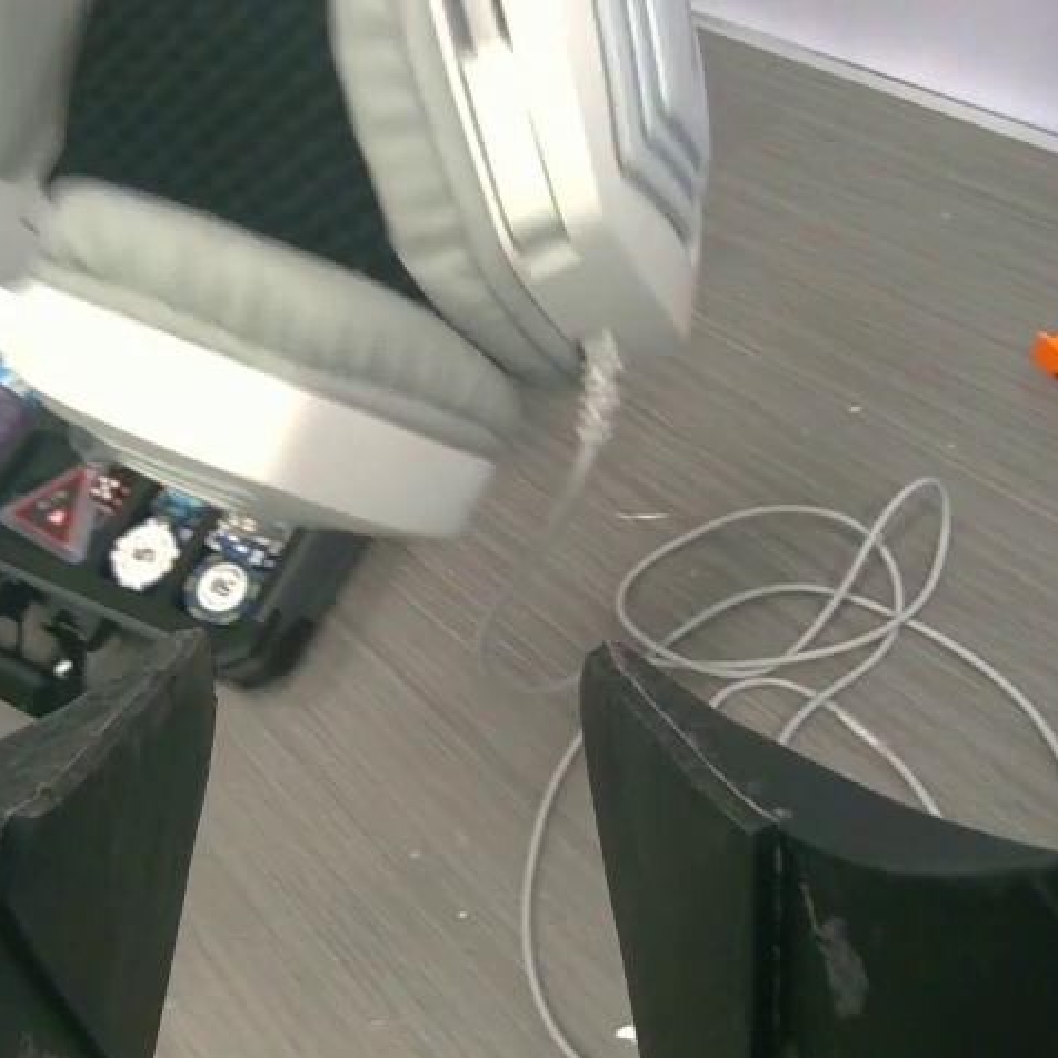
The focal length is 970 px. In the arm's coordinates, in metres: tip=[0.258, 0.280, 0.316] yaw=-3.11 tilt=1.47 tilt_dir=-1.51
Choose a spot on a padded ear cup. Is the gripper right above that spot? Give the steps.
Padded ear cup: at (250, 298)
Spot straight below the gripper: (580, 987)
Error right in the image: about -0.020 m
Error up in the image: about 0.062 m
Image right, in the arm's axes = (cos(yaw), sin(yaw)) = (cos(-3.11), sin(-3.11)) = (-1.000, -0.032)
Image up, in the arm's axes = (-sin(yaw), cos(yaw)) = (0.032, -1.000)
Move = error right * image right + error up * image up = -0.020 * (-1.000, -0.032) + 0.062 * (0.032, -1.000) = (0.022, -0.061) m
New position = tip + move = (0.258, 0.280) + (0.022, -0.061) = (0.280, 0.219) m
Distance to move = sqrt(0.022^2 + (-0.061)^2) = 0.065 m
Lined up (within 0.02 m)? 0.065 >= 0.02, so no
